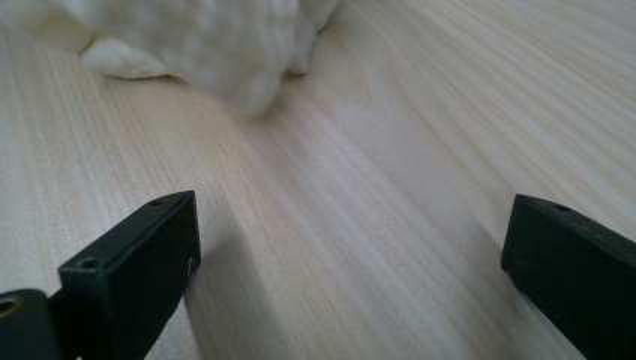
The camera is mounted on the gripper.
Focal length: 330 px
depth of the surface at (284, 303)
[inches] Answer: 3.7 in
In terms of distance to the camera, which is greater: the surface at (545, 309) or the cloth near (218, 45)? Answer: The cloth near (218, 45)
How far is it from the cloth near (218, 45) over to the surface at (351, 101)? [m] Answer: 0.053 m
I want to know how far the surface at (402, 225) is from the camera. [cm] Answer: 10.4 cm
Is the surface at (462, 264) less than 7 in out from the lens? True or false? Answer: True
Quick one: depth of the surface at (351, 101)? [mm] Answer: 127 mm
